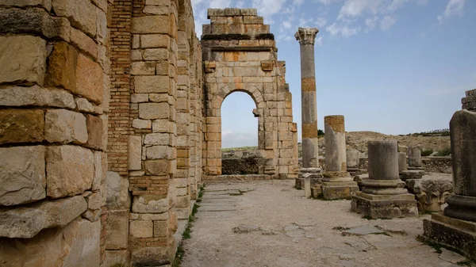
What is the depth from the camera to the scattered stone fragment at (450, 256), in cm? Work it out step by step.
Edge pixels: (440, 252), (465, 260)
Actual size parallel to the image plane ≈ 36.8 cm
Apparent size = √((465 − 440)² + (260 − 252)²) = 26 px
Focal length ≈ 340 px
Distance = focal length × actual size / apparent size = 340 × 36.8 / 26 = 481.2 cm
